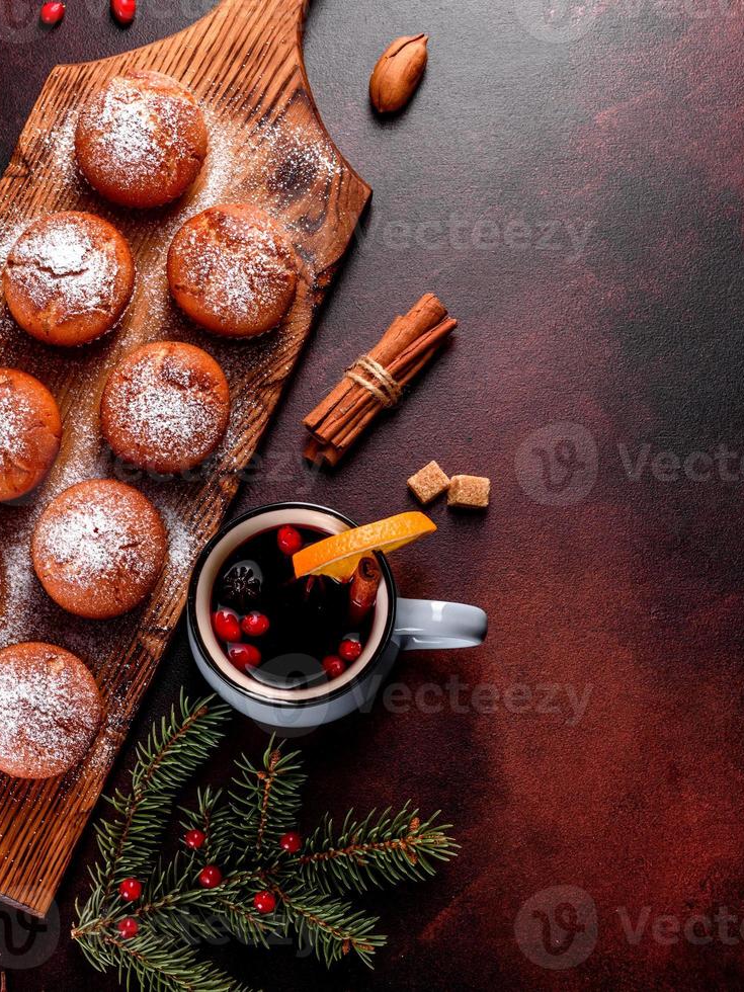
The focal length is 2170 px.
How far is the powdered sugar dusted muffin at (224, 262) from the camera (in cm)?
93.9
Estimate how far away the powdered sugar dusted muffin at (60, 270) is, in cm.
93.5
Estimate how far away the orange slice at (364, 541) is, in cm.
86.3
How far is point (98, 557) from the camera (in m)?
0.930
